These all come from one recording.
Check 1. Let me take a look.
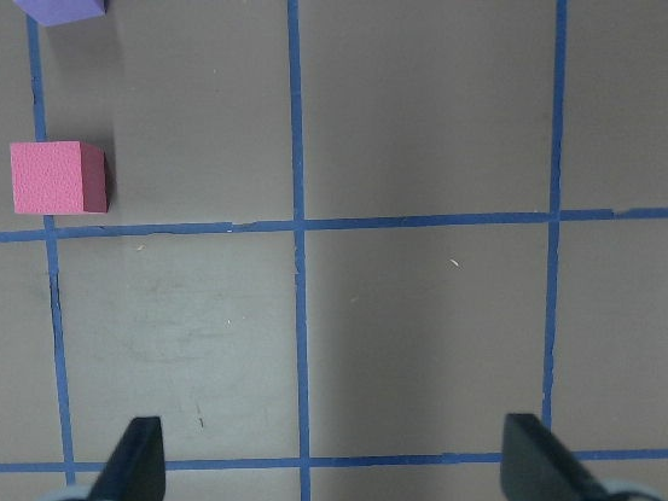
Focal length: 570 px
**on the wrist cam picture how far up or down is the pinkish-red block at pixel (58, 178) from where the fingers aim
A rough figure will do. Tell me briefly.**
0.06m up.

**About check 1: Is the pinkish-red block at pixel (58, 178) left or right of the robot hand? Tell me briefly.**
Looks like left.

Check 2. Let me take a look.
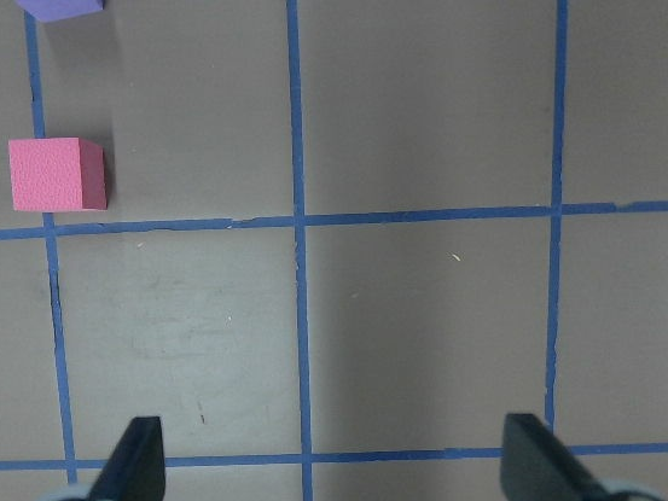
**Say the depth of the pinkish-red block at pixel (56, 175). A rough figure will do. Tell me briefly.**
It's about 0.47m away.

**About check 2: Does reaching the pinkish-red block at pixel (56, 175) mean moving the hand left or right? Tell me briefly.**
Looks like left.

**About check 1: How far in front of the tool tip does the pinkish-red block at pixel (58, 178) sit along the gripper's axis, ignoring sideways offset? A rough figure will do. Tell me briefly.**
Roughly 0.33m ahead of the tips.

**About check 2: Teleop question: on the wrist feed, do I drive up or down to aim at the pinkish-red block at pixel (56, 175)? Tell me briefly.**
Up, as the camera sees it.

